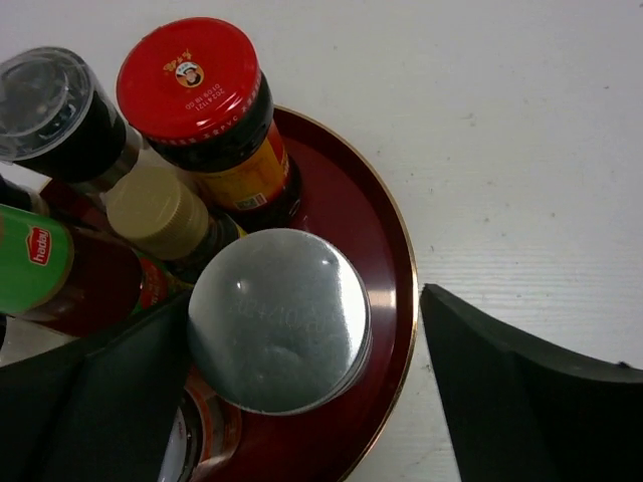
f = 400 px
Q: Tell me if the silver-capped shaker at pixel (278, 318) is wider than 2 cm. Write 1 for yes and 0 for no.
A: 1
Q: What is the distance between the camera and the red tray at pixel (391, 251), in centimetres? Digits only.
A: 27.3
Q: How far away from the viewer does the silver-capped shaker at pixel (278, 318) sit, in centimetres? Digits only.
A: 11.3
